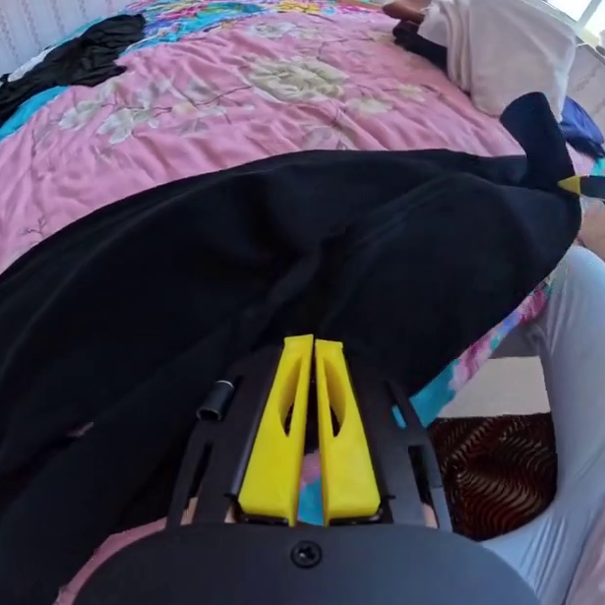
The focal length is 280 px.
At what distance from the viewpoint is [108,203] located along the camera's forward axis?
34.1 cm

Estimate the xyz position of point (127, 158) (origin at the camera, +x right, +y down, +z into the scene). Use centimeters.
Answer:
(-28.9, -24.4, 37.9)

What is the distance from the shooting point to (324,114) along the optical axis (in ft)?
1.454

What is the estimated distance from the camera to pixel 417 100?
0.489 metres

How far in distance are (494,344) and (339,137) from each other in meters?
0.440

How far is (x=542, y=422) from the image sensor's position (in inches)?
15.90

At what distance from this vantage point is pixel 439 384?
1.078ft

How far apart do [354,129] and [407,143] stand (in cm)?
9.6

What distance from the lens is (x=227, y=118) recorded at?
0.439 m

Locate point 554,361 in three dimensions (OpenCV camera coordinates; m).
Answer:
(0.517, 0.105, 0.415)

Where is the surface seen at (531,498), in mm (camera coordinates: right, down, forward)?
(426, 349, 315)

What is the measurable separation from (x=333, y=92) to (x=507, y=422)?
2.739ft

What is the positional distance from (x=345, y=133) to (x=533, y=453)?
0.692 m

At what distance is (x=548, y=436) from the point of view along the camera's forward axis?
366 mm

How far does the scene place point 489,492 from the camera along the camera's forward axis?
0.398 meters

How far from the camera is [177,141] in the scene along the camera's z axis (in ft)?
1.322
